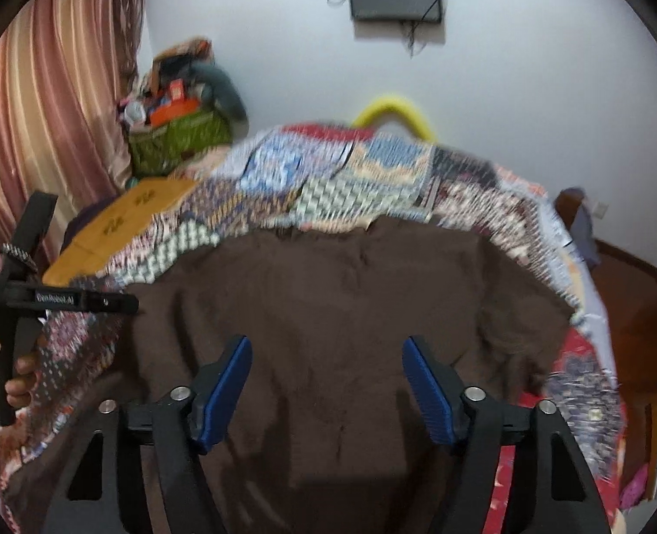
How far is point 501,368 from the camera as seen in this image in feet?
0.440

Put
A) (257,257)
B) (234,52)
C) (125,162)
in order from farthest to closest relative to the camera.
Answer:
1. (125,162)
2. (234,52)
3. (257,257)

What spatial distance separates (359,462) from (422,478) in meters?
0.039

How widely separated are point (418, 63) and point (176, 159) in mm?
1305

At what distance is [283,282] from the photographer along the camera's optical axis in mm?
241

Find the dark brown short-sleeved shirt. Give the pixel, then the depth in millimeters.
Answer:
(334,299), 221 millimeters

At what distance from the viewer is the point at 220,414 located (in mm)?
70

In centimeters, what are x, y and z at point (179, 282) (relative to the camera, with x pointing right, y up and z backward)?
(-16.0, -1.6, -25.8)

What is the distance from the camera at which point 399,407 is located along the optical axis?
144mm

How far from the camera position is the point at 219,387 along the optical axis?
74 mm

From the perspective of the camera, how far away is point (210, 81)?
3.674 ft

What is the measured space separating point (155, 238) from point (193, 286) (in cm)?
26.9

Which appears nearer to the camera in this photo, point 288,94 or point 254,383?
point 254,383

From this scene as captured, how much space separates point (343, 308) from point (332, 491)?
0.138 m

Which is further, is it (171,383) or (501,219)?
(501,219)

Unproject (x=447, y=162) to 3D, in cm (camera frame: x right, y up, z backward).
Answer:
(24.4, 21.6, -48.5)

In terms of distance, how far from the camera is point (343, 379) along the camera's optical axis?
0.163 m

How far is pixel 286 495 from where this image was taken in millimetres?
112
